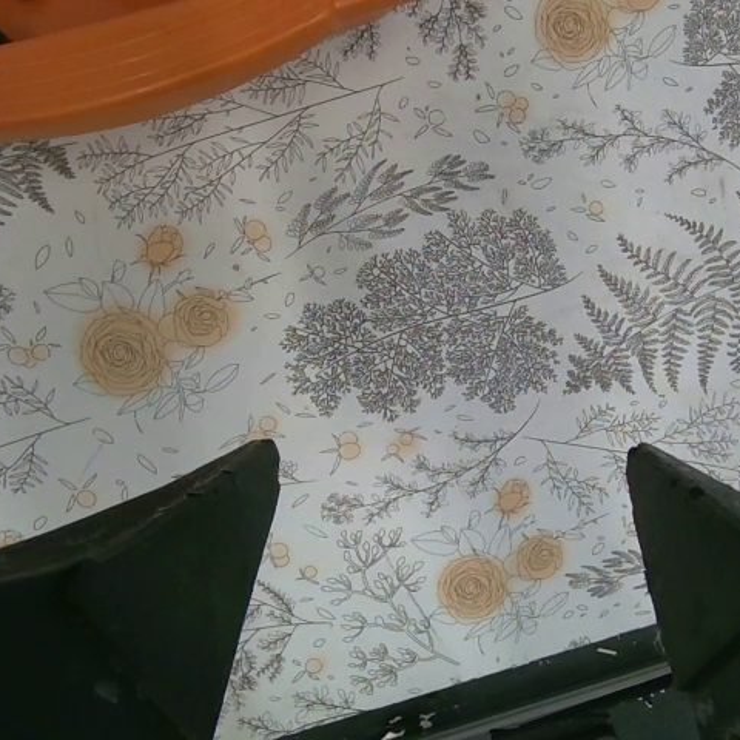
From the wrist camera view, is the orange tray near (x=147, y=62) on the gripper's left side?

Yep.

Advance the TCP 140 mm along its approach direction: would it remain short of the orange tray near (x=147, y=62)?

Nope.

